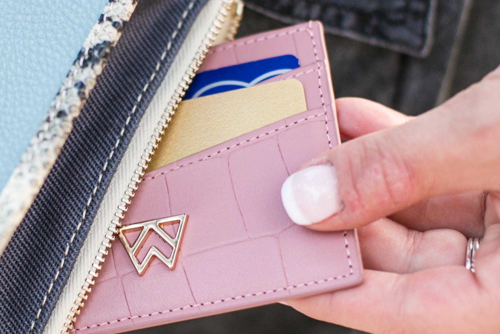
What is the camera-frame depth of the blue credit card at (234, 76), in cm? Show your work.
Edge pixels: (187, 88), (299, 64)
True size across the line of sight ≈ 3.2 cm
Size in pixels = √((299 - 187)² + (88 - 64)²) = 115 px
Focal length ≈ 1720 px
Distance = focal length · true size / size in pixels = 1720 · 3.2 / 115 = 47.9 cm
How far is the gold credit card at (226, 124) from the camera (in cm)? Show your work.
Edge pixels: (149, 161), (305, 99)
True size across the line of sight ≈ 4.6 cm
Size in pixels = √((305 - 149)² + (161 - 99)²) = 168 px
Distance = focal length · true size / size in pixels = 1720 · 4.6 / 168 = 47.1 cm
